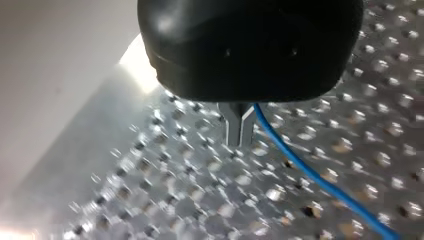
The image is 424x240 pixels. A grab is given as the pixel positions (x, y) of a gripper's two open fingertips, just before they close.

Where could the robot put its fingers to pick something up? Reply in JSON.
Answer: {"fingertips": [[243, 102], [299, 162]]}

